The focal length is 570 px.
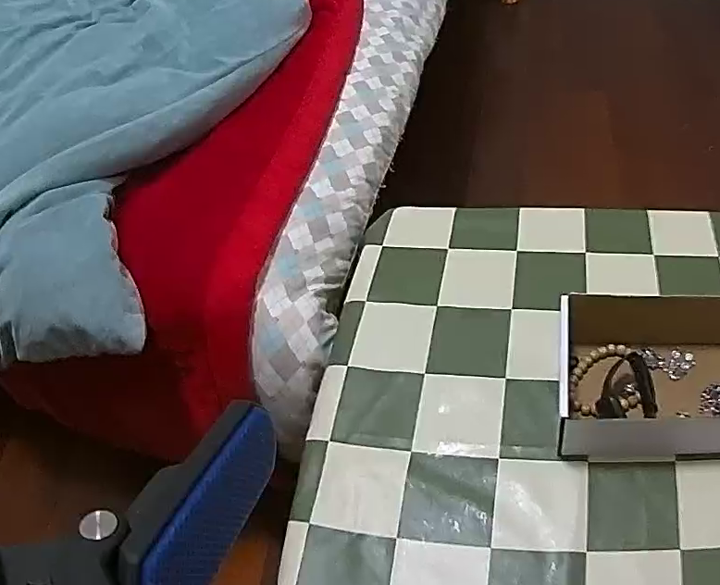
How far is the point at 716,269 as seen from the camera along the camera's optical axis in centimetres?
51.9

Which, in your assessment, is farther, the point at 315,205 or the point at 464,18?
the point at 464,18

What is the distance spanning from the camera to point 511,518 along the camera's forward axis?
42.4cm

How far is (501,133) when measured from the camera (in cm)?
146.9

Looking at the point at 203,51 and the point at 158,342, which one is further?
the point at 203,51

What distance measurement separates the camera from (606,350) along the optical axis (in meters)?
0.489

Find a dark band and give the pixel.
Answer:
(635,389)

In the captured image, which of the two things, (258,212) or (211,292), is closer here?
(211,292)

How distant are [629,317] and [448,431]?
19.2 cm

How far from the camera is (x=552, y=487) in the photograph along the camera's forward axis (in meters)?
0.431

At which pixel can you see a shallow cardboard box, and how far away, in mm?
(663, 440), 394 mm

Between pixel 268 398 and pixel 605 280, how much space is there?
0.382 meters

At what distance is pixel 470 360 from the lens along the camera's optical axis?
528 millimetres

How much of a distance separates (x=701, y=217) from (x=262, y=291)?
0.508 meters

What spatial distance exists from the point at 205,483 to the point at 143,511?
0.042 feet

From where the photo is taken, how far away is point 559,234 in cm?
60.2

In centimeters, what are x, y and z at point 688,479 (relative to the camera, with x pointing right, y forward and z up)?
(26.3, 39.8, -16.4)

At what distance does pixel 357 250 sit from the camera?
2.360 feet

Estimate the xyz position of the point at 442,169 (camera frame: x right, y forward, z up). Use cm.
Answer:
(20.7, 141.0, 31.1)
